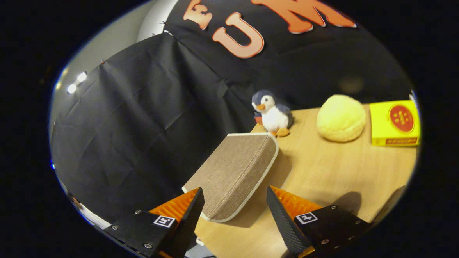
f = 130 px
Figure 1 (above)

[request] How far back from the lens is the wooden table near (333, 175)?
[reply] 0.223 metres from the camera.
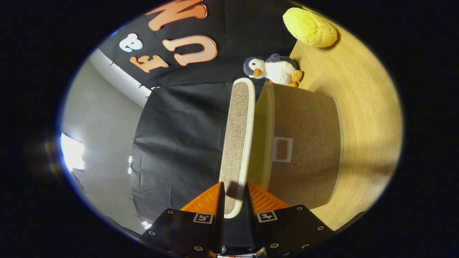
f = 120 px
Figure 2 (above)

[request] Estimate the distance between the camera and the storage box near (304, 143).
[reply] Its depth is about 0.162 metres.
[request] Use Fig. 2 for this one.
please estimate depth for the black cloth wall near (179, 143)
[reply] It's about 0.903 metres away.
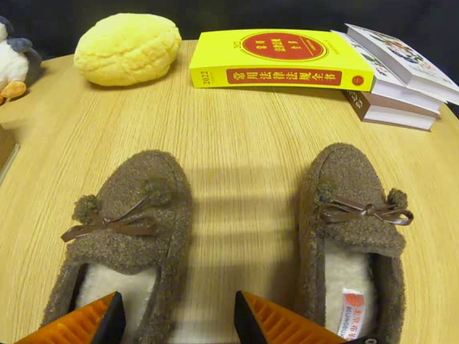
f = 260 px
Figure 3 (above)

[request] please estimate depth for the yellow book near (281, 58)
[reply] It's about 0.342 metres away.
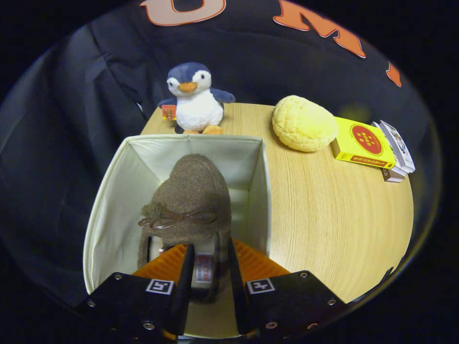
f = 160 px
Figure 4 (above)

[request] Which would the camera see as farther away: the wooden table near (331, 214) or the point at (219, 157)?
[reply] Farther: the wooden table near (331, 214)
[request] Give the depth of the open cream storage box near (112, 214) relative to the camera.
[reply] 0.146 metres.
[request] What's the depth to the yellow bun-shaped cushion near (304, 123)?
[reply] It's roughly 0.297 metres from the lens.
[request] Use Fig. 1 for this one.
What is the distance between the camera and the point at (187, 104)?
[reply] The point at (187, 104) sits about 0.858 metres away.
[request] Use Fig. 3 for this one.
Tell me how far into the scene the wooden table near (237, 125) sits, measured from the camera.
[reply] 0.321 metres or so.
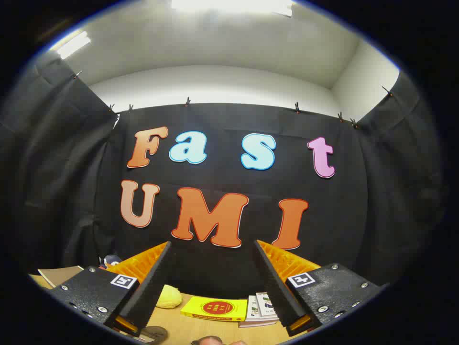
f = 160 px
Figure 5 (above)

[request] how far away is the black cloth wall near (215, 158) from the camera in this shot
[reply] Roughly 0.844 metres from the viewpoint.
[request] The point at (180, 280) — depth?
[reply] That's 0.634 metres.
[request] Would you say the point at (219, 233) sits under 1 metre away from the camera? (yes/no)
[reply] Yes
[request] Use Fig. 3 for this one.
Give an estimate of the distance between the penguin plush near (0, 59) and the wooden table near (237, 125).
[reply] Estimated: 0.459 metres.
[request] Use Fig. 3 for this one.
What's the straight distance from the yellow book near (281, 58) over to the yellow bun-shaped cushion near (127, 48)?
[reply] It comes to 0.214 metres.
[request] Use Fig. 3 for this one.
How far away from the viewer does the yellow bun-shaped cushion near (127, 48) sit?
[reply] About 0.305 metres.
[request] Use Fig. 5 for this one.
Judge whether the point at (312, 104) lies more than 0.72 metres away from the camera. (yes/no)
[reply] Yes
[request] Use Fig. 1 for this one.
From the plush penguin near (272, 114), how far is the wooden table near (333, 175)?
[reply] It's about 0.371 metres.
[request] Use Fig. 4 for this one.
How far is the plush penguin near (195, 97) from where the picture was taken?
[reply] That's 0.311 metres.
